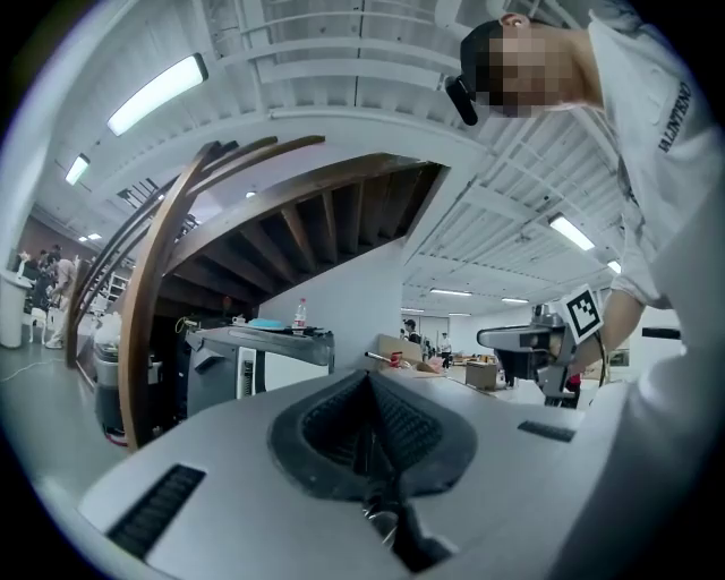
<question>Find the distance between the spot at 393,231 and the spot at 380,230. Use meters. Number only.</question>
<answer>0.17</answer>
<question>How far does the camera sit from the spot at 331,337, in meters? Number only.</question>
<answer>1.58</answer>
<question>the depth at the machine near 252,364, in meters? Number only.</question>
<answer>0.57</answer>
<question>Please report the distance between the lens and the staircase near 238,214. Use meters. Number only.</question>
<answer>0.80</answer>
